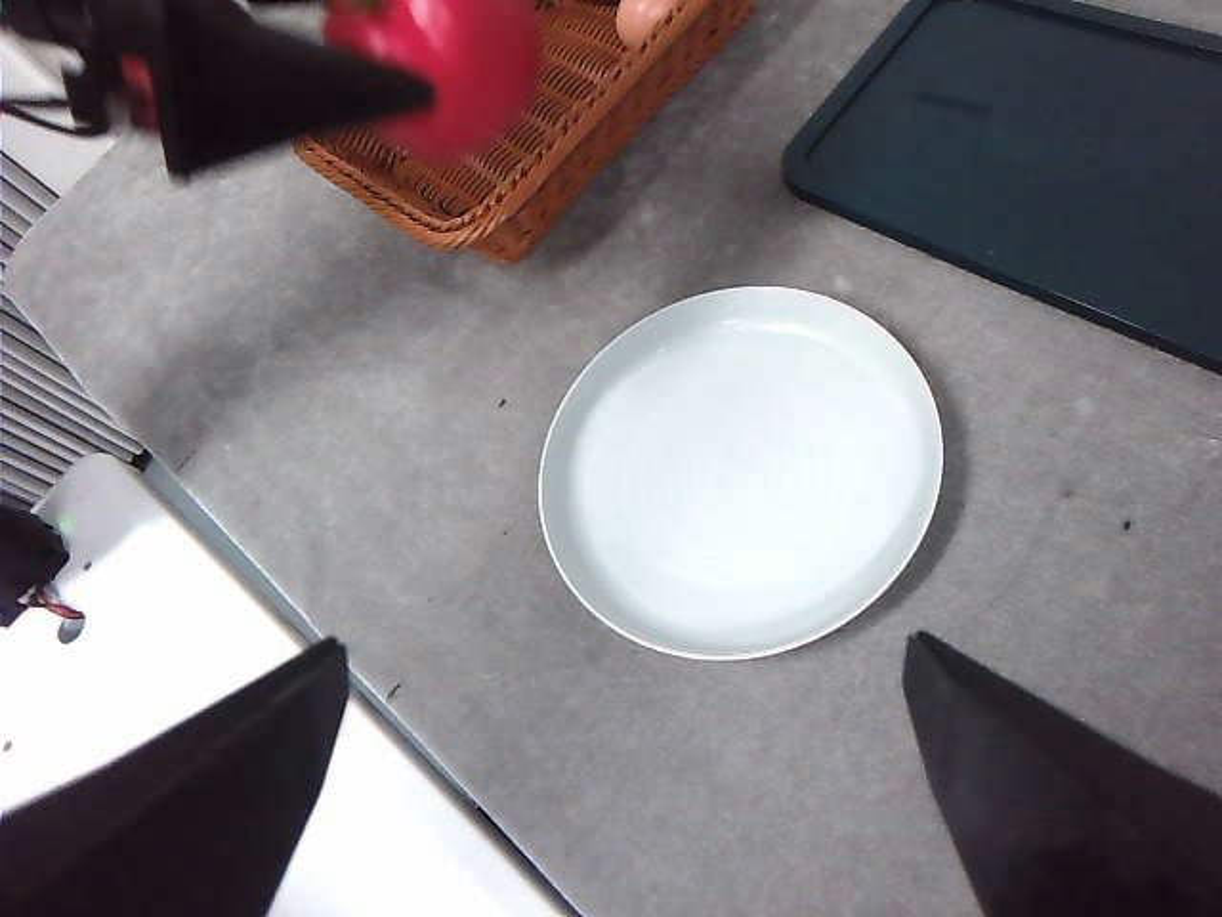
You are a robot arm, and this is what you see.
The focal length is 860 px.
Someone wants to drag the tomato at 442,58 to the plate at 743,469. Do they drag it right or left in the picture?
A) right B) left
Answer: A
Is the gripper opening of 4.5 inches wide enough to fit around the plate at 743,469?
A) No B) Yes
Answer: A
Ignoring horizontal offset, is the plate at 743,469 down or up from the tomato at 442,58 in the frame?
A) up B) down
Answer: B
